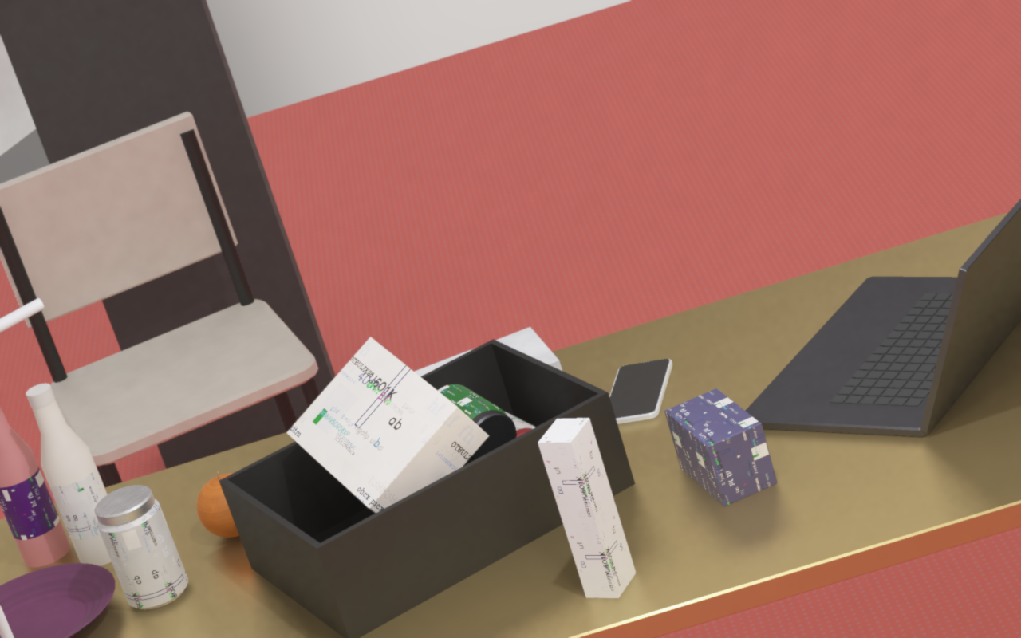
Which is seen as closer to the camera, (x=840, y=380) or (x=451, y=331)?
(x=840, y=380)

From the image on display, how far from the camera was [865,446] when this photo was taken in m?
2.737

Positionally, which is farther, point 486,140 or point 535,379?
point 486,140

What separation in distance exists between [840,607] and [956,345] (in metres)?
1.454

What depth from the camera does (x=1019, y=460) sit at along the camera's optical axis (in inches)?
103.05

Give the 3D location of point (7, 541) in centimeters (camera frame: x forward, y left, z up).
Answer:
(313.3, 63.5, -28.2)

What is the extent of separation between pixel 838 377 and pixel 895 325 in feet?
0.416

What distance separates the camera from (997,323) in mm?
2803

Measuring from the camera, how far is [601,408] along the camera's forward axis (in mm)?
2761

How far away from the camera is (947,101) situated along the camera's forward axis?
19.422 ft

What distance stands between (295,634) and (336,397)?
275 millimetres

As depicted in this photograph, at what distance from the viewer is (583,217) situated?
5.903m

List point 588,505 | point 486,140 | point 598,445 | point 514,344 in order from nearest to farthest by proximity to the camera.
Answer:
point 588,505 < point 598,445 < point 514,344 < point 486,140

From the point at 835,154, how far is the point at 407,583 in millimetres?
3323

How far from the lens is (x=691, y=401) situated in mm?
2779

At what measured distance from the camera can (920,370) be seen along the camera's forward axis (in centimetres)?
283.4

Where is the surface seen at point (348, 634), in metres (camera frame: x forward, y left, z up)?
(2.660, 0.174, -0.338)
